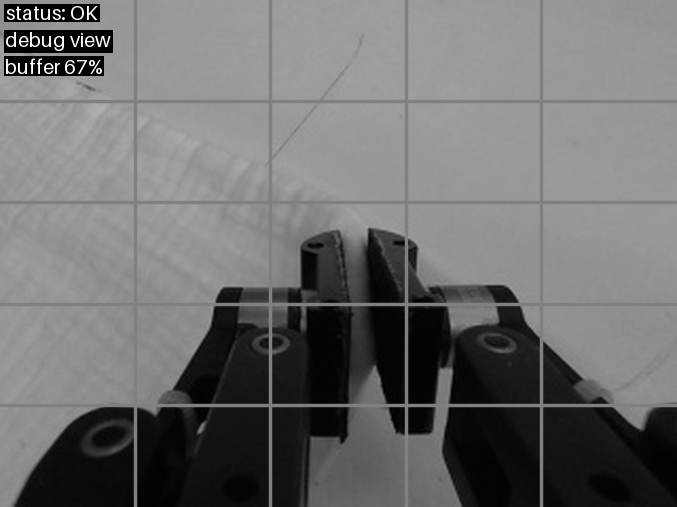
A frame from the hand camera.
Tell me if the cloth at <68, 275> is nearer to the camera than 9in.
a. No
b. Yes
b

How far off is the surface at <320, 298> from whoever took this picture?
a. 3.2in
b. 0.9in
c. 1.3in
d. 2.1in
a

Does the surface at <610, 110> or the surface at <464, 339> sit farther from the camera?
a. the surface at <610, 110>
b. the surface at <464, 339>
a

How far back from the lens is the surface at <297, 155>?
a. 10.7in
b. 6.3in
b

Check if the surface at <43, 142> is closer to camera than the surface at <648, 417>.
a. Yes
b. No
b

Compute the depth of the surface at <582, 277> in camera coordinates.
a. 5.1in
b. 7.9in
a

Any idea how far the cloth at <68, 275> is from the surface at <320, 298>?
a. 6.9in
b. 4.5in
b

